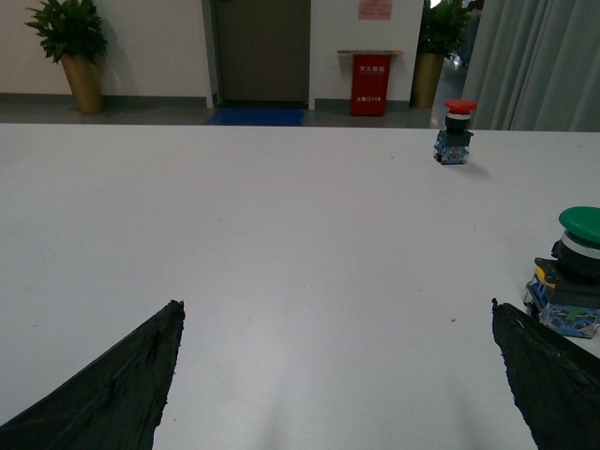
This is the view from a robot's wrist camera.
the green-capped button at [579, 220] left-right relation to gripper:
right
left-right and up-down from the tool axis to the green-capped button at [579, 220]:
right: 14.4 cm; down: 2.7 cm
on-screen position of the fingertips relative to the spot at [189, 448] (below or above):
above
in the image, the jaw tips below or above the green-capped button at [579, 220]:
below
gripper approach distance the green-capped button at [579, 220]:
10.1 cm
